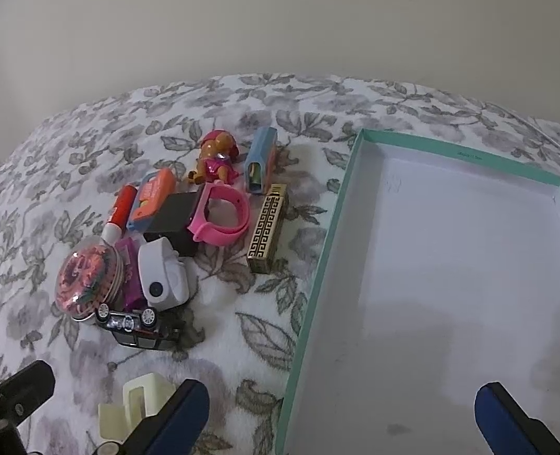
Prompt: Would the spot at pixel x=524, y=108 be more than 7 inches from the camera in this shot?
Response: Yep.

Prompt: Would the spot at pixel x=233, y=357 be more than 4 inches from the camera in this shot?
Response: Yep.

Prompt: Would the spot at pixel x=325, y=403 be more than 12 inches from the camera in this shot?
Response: Nope.

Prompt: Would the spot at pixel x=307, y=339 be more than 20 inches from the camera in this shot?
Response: Nope.

